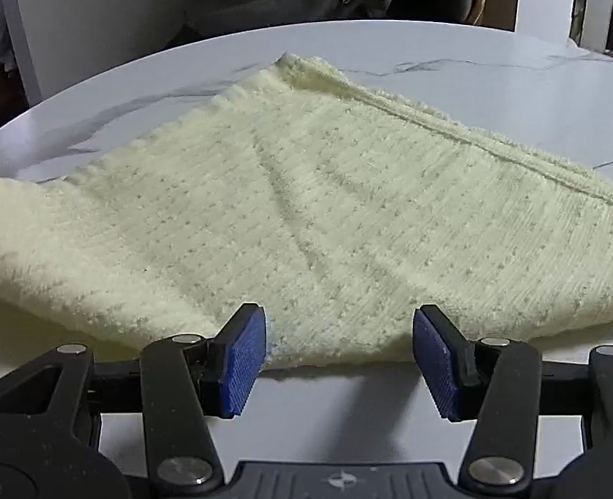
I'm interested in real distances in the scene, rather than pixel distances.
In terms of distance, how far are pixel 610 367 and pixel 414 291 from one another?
0.104 metres

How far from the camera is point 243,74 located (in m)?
0.352

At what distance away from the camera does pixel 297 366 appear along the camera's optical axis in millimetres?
168

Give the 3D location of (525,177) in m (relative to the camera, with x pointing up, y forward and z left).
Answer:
(0.032, 0.228, -0.101)

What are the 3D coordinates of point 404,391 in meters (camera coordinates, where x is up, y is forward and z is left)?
(-0.044, 0.158, -0.030)

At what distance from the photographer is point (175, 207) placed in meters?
0.227

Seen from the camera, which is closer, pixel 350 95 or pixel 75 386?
pixel 75 386

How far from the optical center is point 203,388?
0.320 feet

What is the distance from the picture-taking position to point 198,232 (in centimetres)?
21.4

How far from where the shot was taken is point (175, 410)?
76mm

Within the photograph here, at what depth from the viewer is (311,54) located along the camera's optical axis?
1.221 feet

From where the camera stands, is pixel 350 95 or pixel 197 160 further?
pixel 350 95

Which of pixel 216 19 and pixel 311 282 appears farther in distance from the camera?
pixel 216 19

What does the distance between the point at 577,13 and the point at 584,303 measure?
2.441m

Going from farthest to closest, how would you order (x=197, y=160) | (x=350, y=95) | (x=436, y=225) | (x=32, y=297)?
1. (x=350, y=95)
2. (x=197, y=160)
3. (x=436, y=225)
4. (x=32, y=297)

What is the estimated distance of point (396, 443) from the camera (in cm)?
14.5

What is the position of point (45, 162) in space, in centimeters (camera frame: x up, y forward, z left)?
(4.7, 27.9, 15.3)

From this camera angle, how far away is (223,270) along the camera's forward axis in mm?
197

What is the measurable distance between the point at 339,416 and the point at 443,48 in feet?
1.032

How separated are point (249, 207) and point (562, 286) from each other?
0.130 meters

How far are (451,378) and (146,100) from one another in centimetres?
29.7

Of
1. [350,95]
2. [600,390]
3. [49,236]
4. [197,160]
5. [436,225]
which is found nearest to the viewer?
[600,390]
